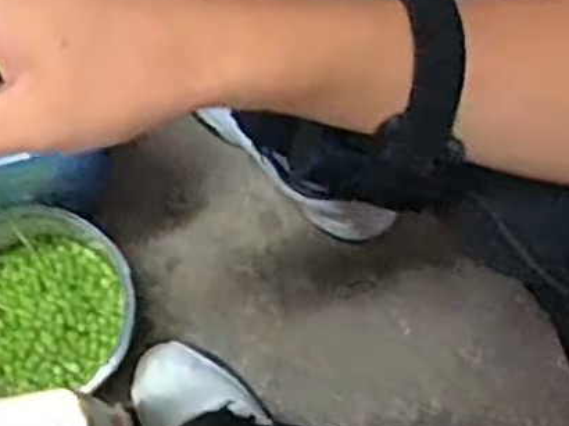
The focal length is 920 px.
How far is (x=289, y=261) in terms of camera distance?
0.96 m

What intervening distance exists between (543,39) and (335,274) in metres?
0.60

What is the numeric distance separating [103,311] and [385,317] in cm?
29.3

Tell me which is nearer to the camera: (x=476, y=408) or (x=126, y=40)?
(x=126, y=40)

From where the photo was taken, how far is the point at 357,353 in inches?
36.97

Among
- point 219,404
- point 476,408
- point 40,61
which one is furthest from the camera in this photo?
point 476,408

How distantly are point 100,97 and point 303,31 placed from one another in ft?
0.26

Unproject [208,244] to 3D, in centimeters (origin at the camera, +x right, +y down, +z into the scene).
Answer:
(-7.9, 3.3, 95.8)

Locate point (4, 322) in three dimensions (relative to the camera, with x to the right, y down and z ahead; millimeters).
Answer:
(-257, 101, 838)

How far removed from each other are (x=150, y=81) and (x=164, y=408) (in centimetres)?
53.6

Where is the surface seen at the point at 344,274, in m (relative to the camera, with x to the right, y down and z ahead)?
(0.062, 0.063, 0.965)

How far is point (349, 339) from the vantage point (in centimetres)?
94.3

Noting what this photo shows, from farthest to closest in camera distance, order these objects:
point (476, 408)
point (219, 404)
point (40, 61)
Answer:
1. point (476, 408)
2. point (219, 404)
3. point (40, 61)

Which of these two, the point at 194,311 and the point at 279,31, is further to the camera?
the point at 194,311

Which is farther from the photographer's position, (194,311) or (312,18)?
(194,311)

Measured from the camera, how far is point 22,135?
0.32m

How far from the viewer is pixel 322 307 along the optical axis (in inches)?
37.39

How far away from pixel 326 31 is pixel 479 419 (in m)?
0.66

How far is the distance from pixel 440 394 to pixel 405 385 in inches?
1.38

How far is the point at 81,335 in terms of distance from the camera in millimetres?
828

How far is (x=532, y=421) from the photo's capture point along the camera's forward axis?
92.3 cm

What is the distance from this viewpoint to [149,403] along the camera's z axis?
0.82 metres

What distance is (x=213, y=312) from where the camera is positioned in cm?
92.9
